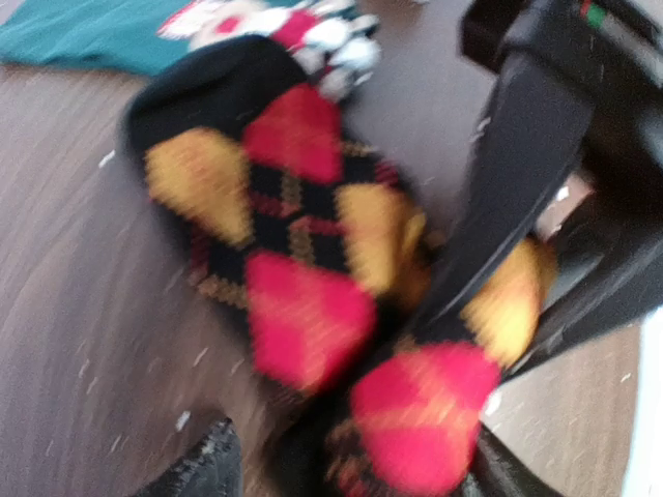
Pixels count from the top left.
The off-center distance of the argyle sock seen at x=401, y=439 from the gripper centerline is 1.2 centimeters to the right.
